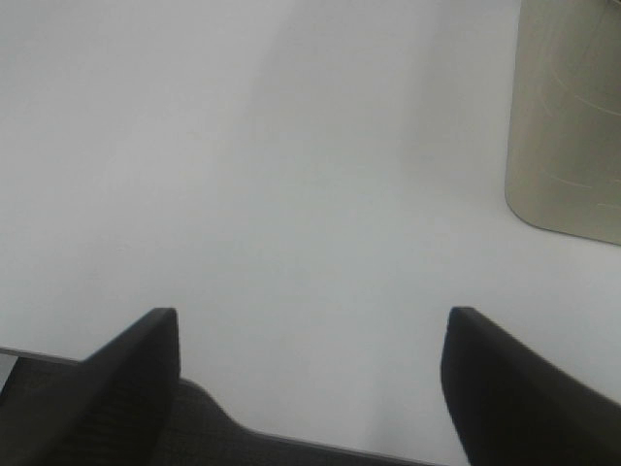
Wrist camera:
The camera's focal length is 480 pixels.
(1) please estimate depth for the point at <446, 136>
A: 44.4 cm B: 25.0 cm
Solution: A
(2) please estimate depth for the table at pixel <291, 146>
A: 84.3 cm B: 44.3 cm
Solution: B
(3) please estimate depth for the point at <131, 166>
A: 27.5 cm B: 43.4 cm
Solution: B
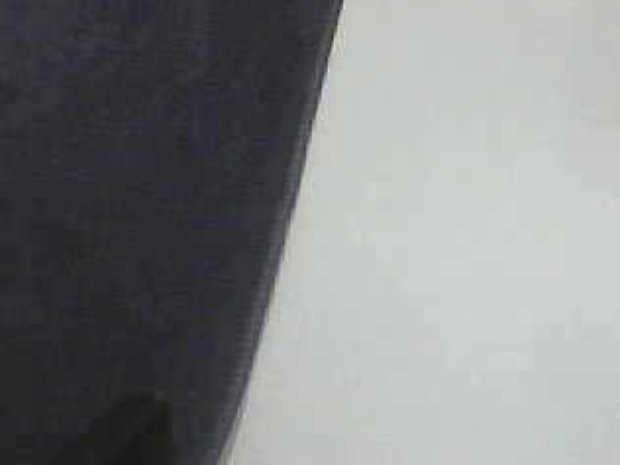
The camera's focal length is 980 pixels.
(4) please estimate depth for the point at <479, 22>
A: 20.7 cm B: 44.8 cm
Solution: B
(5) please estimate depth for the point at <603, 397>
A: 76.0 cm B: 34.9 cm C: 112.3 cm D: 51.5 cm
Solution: B
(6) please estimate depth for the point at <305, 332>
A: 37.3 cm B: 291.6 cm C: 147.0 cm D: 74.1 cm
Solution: A
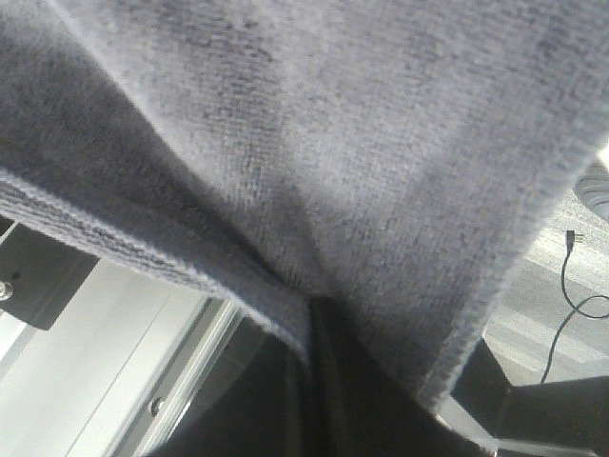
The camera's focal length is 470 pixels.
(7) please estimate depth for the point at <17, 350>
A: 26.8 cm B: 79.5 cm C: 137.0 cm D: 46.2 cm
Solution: A
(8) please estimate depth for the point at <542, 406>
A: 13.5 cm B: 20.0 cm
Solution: B
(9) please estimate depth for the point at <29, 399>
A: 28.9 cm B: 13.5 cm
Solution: A
